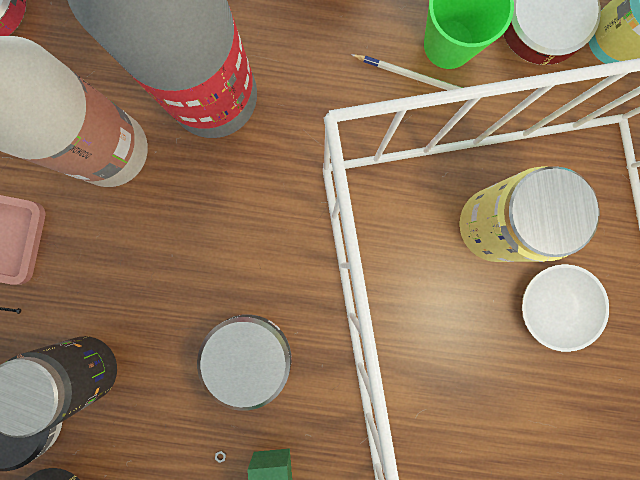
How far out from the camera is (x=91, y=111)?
1.404ft

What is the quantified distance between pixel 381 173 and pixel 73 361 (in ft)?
1.060

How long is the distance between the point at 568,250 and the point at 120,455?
44.3 cm

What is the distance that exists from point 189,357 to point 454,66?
1.250 feet

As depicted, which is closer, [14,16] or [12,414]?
[12,414]

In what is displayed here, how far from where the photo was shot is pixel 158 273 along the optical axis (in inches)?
22.17

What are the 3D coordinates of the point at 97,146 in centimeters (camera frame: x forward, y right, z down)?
(45.6, -17.5, -7.4)

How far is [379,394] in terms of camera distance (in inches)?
14.00

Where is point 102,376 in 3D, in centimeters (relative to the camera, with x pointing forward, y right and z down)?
(51.6, -19.4, 12.2)

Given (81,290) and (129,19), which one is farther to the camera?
(81,290)

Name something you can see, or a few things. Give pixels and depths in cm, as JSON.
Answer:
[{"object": "pencil", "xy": [406, 72], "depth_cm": 56.5}, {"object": "cup", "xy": [463, 28], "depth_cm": 56.9}]

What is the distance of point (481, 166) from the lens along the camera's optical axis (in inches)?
22.35

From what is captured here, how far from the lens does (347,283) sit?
1.818 feet

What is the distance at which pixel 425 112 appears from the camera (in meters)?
0.570

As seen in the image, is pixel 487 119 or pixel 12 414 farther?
pixel 487 119

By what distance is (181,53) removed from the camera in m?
0.355

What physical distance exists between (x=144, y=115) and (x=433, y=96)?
321 millimetres

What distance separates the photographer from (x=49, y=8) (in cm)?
57.4
